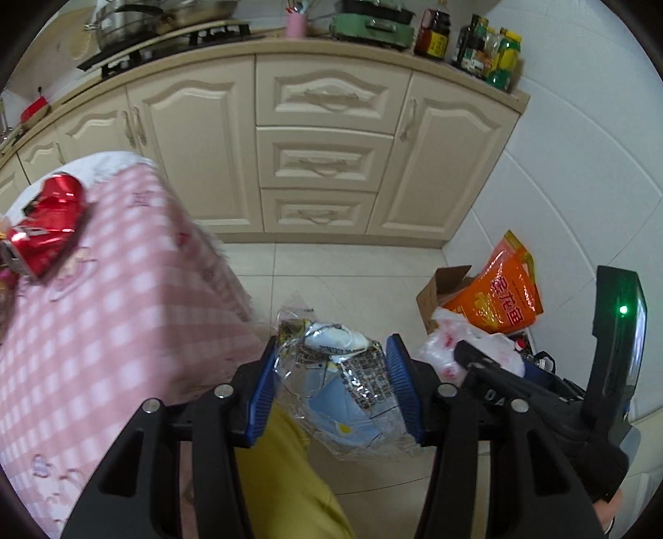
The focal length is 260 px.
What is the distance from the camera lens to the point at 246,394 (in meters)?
0.075

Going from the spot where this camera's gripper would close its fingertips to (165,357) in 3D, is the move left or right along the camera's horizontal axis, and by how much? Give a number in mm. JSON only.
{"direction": "left", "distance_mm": 85}

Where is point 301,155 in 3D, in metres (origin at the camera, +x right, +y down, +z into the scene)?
(-0.097, -0.367, 0.709)

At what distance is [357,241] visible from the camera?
3.525ft

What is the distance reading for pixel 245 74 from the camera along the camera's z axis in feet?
1.536

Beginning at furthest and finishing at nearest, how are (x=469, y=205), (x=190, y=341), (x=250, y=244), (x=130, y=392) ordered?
(x=250, y=244)
(x=469, y=205)
(x=190, y=341)
(x=130, y=392)

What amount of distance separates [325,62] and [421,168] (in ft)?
1.536

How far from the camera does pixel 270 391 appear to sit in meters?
0.094

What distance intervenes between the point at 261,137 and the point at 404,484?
3.768 feet

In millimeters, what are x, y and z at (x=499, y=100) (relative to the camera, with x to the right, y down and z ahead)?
(510, -543, 516)

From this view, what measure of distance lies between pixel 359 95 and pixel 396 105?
10.9 cm

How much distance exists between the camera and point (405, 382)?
8.8cm

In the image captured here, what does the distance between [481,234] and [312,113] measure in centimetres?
73.8

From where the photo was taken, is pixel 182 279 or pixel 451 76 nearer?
pixel 182 279

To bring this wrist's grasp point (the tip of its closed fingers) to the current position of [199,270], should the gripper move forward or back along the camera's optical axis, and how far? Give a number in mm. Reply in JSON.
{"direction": "forward", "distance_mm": 124}

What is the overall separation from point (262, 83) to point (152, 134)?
380 millimetres

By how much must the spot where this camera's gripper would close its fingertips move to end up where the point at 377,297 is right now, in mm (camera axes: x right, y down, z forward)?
(169, 44, 844)

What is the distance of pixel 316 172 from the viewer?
30.22 inches

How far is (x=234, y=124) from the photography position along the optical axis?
59.0 centimetres

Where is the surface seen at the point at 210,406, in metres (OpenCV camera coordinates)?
(-0.038, 0.040, 0.065)

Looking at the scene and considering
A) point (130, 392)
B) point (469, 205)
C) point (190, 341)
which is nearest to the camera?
point (130, 392)

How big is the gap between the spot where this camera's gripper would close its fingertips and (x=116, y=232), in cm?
17.2

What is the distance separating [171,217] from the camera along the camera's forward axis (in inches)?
6.38

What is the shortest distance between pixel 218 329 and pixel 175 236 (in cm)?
7.6

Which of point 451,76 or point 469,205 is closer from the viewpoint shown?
point 451,76

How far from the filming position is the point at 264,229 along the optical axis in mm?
967

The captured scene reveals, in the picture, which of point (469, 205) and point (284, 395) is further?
point (469, 205)
